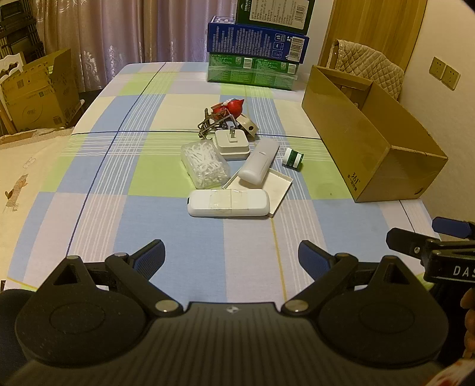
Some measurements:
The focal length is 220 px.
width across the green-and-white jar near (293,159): 3.4cm
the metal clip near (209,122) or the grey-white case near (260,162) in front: The grey-white case
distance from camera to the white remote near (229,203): 30.4cm
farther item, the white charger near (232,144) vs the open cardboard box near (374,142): The white charger
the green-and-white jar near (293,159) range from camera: 38.2cm
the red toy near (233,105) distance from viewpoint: 45.2cm
